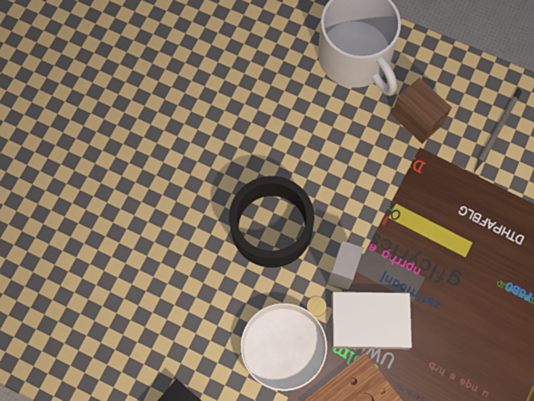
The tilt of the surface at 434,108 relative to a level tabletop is 0°.
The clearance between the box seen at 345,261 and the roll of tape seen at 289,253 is 3.4 cm.
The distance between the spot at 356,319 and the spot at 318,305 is 4.8 cm.
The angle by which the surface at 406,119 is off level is 90°.
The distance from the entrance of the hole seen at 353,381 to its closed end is 0.7 cm.
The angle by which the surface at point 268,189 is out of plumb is 0°.
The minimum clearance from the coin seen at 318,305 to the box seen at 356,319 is 0.6 cm.
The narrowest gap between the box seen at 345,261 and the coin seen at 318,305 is 1.6 cm.
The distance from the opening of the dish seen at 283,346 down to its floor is 2.4 cm.
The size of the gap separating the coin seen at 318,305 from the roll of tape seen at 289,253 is 4.6 cm.
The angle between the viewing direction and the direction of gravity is 17°.
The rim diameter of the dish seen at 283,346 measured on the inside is 8.9 cm.
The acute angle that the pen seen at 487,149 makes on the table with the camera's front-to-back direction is 33°.
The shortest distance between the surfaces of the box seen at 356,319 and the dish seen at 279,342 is 0.7 cm.
